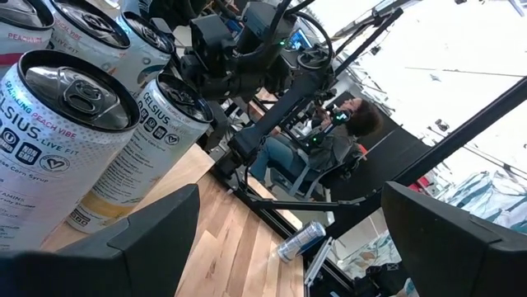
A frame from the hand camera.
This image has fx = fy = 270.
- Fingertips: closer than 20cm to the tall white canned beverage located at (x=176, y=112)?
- yes
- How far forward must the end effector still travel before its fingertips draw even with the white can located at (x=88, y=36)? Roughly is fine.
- 9cm in the pointing direction.
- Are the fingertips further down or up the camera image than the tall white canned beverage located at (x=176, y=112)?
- The fingertips are further down in the camera image.
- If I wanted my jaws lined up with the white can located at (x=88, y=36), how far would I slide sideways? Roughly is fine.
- I'd say 13cm to the left.
